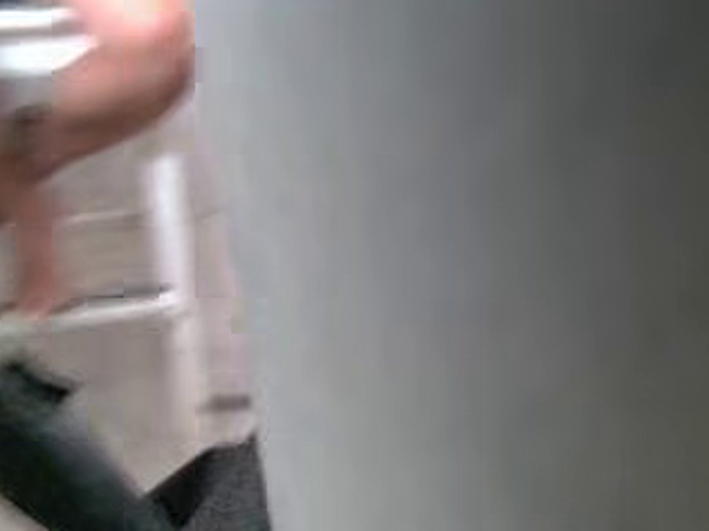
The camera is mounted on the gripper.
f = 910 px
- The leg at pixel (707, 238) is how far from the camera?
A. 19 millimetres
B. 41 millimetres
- B
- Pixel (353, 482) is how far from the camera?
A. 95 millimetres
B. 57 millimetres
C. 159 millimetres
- B
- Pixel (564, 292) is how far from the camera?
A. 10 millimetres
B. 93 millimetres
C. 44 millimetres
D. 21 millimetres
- C
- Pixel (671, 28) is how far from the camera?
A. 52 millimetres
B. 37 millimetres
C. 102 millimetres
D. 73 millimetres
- B
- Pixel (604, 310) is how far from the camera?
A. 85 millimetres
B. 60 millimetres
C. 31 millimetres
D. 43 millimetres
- D
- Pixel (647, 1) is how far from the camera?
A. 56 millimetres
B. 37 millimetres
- B
